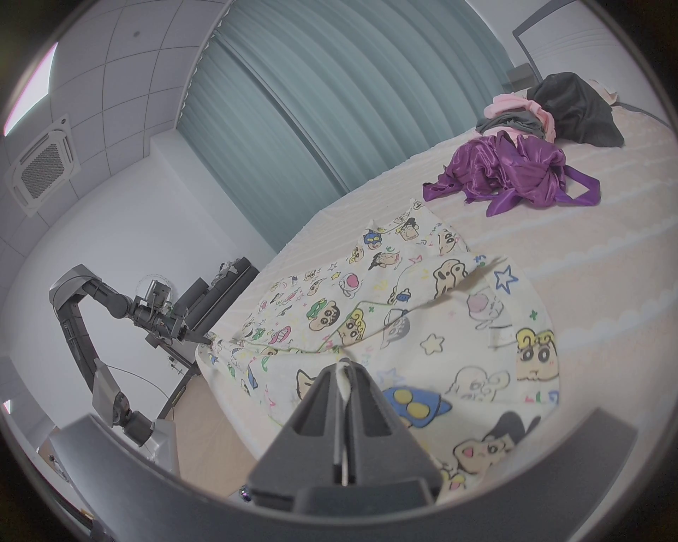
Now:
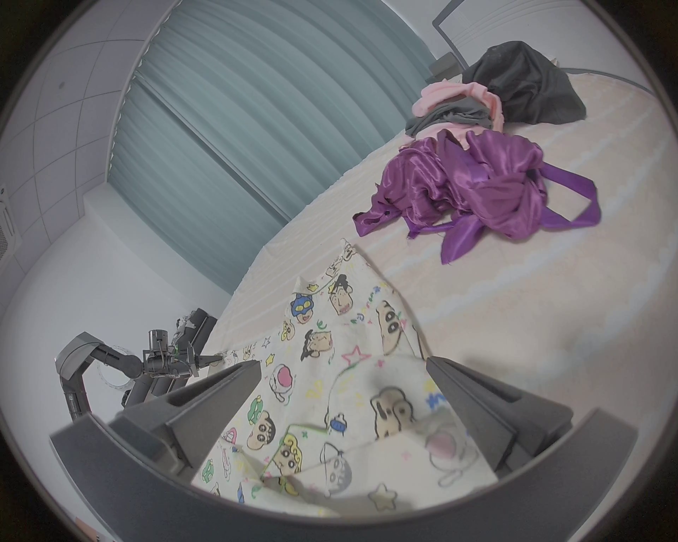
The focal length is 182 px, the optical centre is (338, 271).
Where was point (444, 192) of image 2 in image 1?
[495, 172]
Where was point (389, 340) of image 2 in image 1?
[447, 247]
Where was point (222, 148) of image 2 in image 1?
[297, 113]
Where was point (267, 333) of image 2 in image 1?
[332, 262]
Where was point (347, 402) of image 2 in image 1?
[414, 277]
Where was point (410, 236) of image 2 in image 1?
[466, 201]
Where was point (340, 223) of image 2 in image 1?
[407, 192]
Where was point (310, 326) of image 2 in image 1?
[379, 250]
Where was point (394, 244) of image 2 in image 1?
[453, 205]
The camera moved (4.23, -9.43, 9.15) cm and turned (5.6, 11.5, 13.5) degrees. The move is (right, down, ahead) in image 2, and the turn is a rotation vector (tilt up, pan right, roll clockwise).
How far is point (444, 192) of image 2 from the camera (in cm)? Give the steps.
In image 1: (495, 172)
Lens distortion: too large to triangulate
Estimated depth: about 18.3 cm
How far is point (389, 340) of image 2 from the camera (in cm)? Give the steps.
In image 1: (447, 247)
Lens distortion: too large to triangulate
Estimated depth: about 14.9 cm
